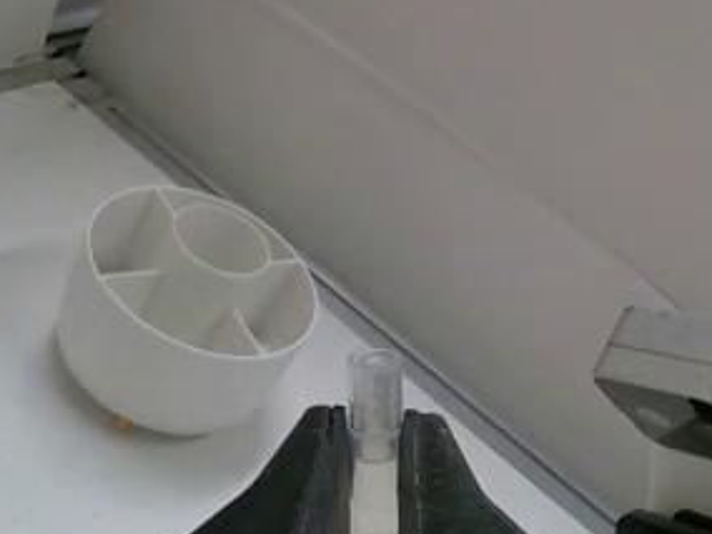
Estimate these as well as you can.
> For the log: distance between pixel column 41, row 16 and pixel column 592, row 500 (mm)? Digits only.
609
> Pick the farther one: pixel column 384, row 241 or pixel column 86, row 319.
pixel column 384, row 241
> What distance is pixel column 282, row 16 from the camera at (mm)? Digits only.
840
> What's the distance to pixel column 309, row 249 from the camera position (mm)? Digits only.
879
> What distance is pixel column 41, row 16 from the camera at (mm)? Digits only.
839
